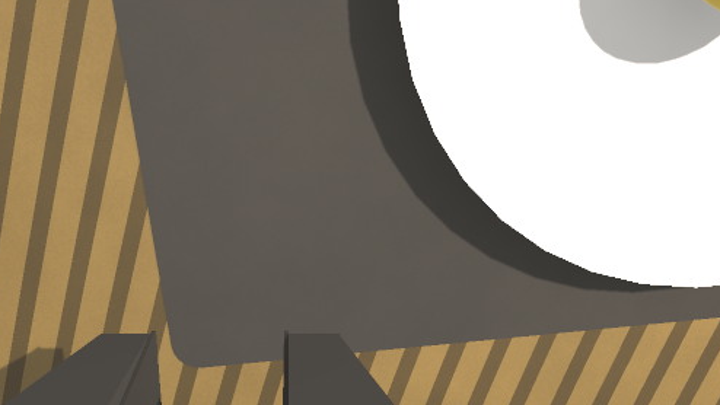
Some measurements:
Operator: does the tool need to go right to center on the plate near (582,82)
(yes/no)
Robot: yes
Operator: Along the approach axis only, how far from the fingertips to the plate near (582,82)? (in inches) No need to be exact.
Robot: 4
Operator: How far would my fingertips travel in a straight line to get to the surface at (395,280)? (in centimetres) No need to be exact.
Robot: 11
